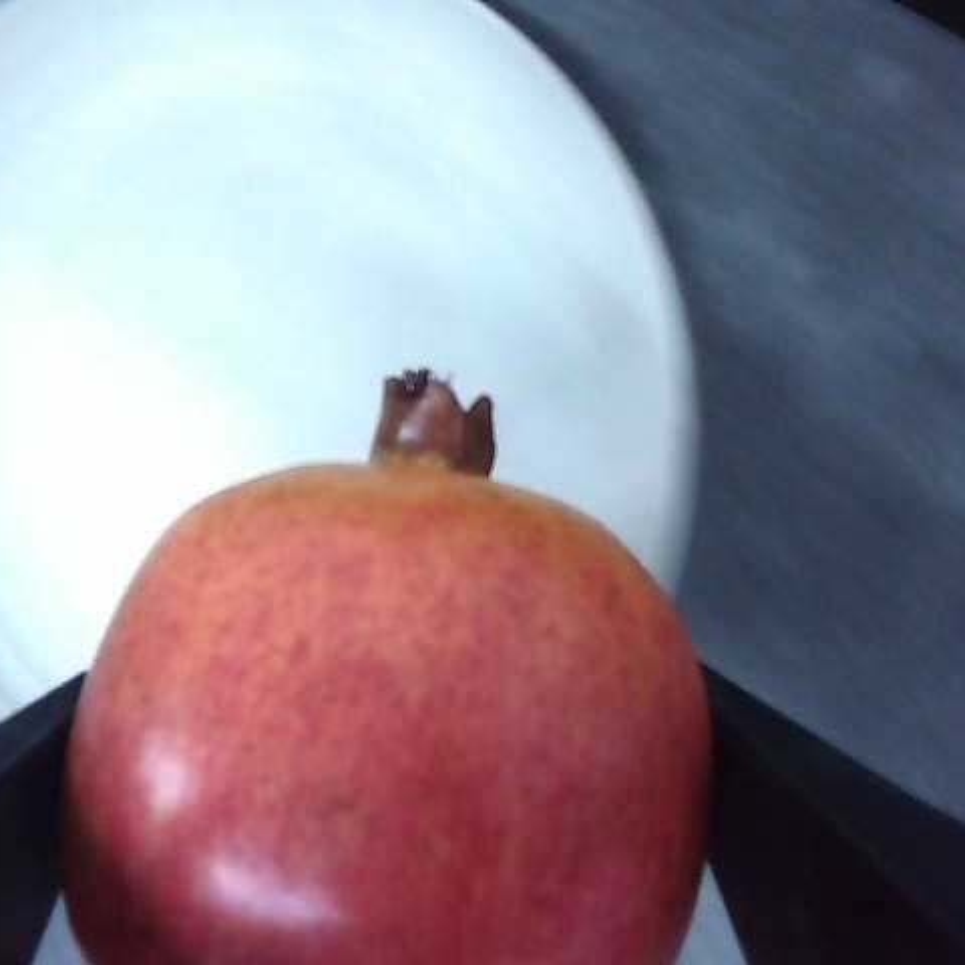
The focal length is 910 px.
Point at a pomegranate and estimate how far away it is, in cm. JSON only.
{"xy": [395, 714], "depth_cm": 8.1}
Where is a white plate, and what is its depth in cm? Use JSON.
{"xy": [143, 240], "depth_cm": 22.3}
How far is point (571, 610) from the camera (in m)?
0.090
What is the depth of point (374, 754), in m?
0.080
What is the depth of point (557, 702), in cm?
8.5
